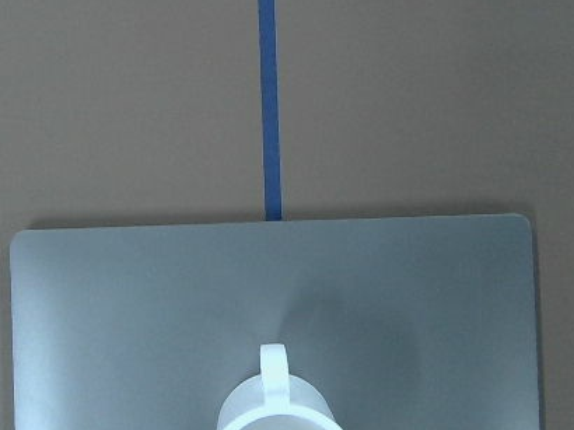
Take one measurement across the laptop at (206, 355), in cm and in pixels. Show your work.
Actual size ~ 30.9 cm
Endpoints: (13, 362), (538, 345)
Size in the image = sqrt((538 - 13)**2 + (362 - 345)**2) = 525 px
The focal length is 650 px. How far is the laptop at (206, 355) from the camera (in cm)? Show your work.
Distance from the camera = focal length * actual size / size in the image = 650 * 30.9 / 525 = 38.3 cm
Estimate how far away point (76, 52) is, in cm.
39.8
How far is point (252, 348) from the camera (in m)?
0.383
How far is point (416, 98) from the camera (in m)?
0.393
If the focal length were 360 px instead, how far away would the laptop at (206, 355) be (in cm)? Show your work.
Distance from the camera = focal length * actual size / size in the image = 360 * 30.9 / 525 = 21.2 cm
